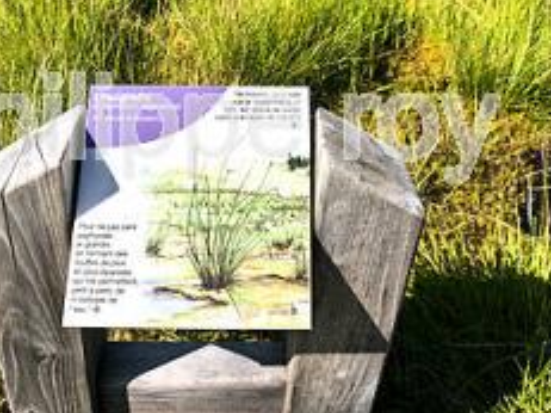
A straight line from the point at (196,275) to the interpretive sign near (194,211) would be 7.5 cm long.
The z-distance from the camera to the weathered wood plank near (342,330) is 99.9 cm.
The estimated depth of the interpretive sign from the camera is 92.0 cm.
